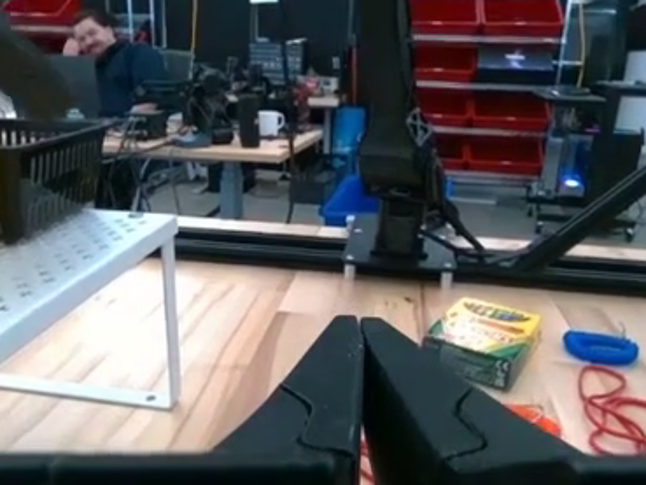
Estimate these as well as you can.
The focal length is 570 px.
What is the Euclidean distance between the spot at 636,424 and the spot at 634,394 in cm? Leave out the unit. Answer: 4.5
Okay, the spot at 9,288 versus the spot at 634,394: which one's closer to the camera? Answer: spot at 9,288
The spot at 333,98 — depth in cm? Leave out the unit. Answer: 351.8
